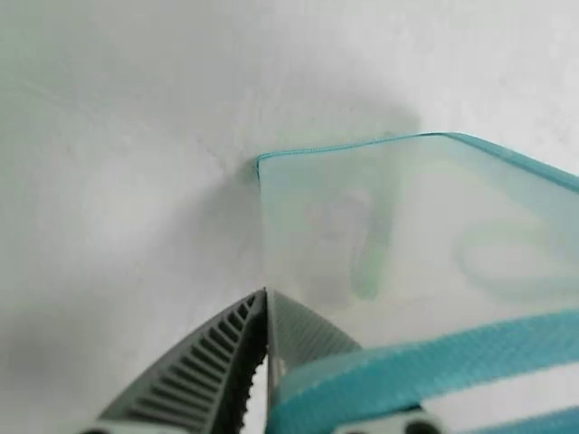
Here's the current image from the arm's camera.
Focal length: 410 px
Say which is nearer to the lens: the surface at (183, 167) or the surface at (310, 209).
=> surface at (310, 209)
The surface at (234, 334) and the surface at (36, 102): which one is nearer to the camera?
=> surface at (234, 334)
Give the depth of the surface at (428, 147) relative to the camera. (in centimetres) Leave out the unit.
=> 22.2
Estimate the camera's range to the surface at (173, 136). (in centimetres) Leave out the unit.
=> 27.6
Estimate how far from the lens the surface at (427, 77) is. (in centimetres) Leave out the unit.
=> 28.4
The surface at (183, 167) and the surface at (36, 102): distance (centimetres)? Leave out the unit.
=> 10.6
